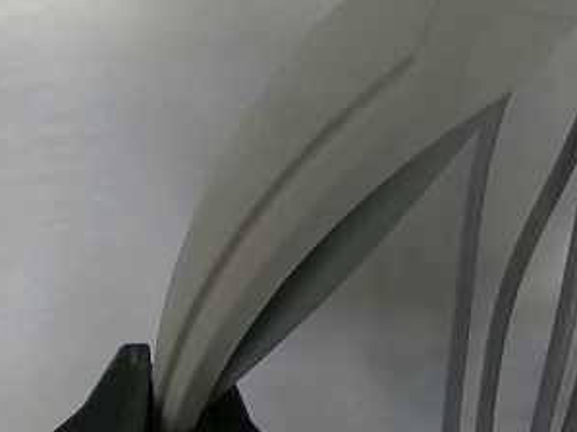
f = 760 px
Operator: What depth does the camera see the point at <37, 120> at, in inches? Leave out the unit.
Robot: 8.8
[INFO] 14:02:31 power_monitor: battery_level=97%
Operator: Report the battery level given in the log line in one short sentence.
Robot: The battery level is 97%.
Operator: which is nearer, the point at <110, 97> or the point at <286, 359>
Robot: point at <110, 97>
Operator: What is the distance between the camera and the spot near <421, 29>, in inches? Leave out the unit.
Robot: 3.8
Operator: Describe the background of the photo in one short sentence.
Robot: The background is a plain, pale grey surface with soft shading.
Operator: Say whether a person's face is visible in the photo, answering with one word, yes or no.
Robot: No
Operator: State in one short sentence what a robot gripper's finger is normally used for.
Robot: It is normally used for grasping and holding objects.
